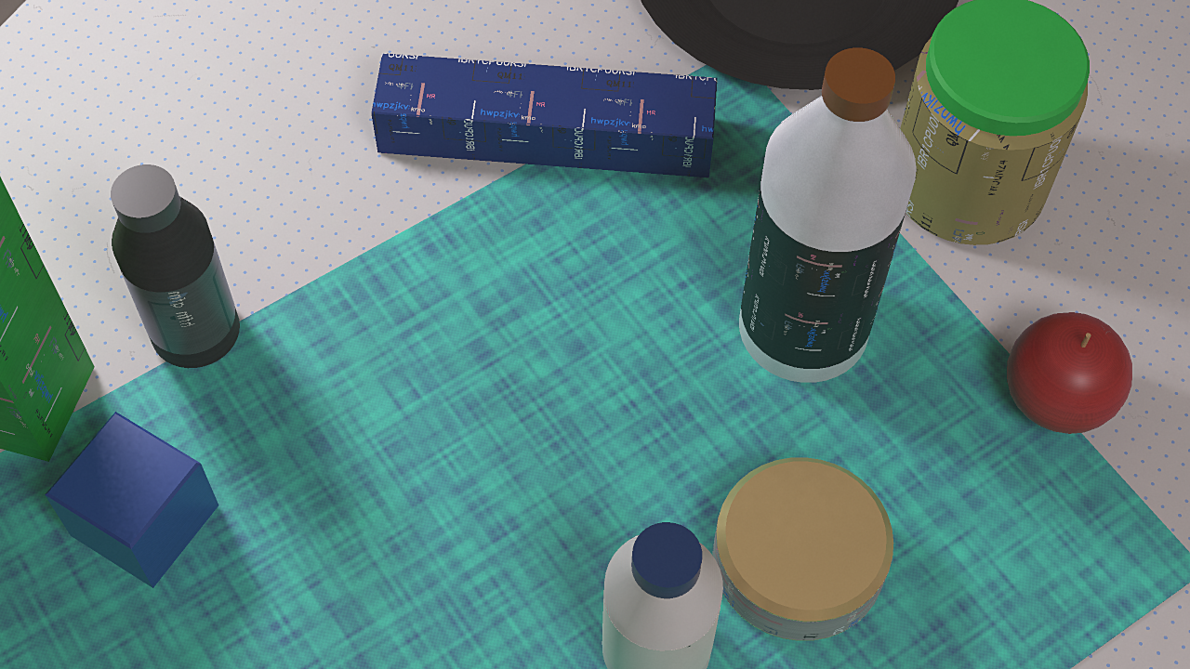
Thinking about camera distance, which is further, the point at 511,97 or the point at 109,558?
the point at 511,97

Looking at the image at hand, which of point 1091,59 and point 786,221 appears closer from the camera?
point 786,221

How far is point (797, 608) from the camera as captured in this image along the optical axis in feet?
2.722

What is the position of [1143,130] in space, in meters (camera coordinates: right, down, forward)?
(0.313, -0.116, 1.012)

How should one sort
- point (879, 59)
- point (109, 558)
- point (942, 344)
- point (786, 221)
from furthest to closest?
point (942, 344), point (109, 558), point (786, 221), point (879, 59)

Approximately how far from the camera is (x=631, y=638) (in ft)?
2.569

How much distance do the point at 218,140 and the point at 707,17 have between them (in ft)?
0.952

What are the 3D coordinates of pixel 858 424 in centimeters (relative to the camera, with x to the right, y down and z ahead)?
(13.6, 4.6, 91.7)

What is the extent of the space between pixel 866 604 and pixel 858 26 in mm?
368

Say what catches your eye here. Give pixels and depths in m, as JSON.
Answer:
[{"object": "box", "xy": [545, 115], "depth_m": 0.964}, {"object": "cube", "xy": [133, 499], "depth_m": 0.835}]

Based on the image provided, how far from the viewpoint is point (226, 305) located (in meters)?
0.908

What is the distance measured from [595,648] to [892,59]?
386 millimetres

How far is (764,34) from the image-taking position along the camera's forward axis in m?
1.037

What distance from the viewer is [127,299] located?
95.0 centimetres

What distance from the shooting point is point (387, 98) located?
3.179ft

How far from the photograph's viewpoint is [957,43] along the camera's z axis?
89.6 cm

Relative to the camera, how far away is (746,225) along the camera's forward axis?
976 mm

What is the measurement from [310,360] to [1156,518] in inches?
17.37
